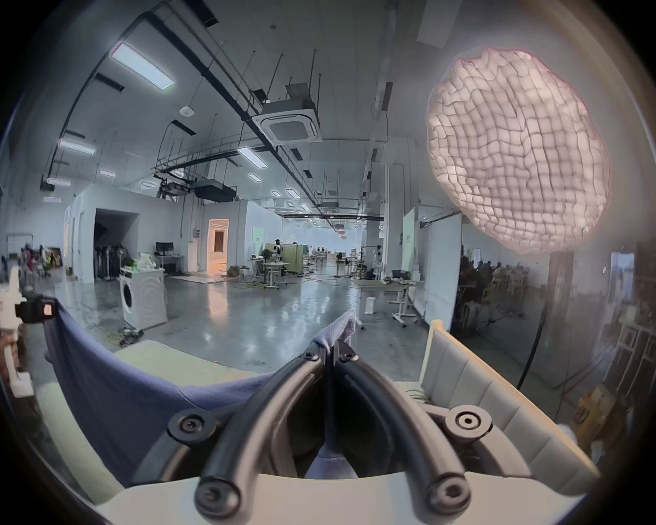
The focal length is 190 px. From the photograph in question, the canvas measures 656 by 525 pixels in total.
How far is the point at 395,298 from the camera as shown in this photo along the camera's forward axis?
5028 millimetres

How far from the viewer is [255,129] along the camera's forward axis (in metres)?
3.203

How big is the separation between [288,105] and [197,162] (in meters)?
3.740

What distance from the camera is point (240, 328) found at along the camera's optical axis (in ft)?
8.682

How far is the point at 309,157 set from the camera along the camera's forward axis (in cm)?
692.7

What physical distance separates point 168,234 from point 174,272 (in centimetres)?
144.7

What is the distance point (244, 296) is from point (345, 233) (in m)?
4.262

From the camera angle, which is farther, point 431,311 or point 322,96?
point 322,96

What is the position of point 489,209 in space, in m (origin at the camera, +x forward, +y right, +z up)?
(0.624, 0.687, 0.226)

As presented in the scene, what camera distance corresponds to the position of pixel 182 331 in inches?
84.52

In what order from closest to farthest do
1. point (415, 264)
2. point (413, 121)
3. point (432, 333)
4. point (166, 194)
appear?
point (432, 333)
point (415, 264)
point (413, 121)
point (166, 194)

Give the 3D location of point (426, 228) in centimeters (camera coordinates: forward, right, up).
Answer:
(345.7, 192.7, 66.2)

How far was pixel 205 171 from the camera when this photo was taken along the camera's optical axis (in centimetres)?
609.2

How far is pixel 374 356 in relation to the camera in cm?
209.7

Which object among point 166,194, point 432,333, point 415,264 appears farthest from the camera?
point 166,194

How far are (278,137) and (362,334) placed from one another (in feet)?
11.890

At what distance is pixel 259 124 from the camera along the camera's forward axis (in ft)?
8.325

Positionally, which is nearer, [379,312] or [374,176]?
[379,312]

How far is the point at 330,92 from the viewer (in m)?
3.629

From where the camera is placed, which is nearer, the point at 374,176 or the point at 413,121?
the point at 413,121

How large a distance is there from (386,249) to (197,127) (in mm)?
7237

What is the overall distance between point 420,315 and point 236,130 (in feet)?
23.471

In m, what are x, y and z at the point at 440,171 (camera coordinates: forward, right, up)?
(0.728, 0.509, 0.416)
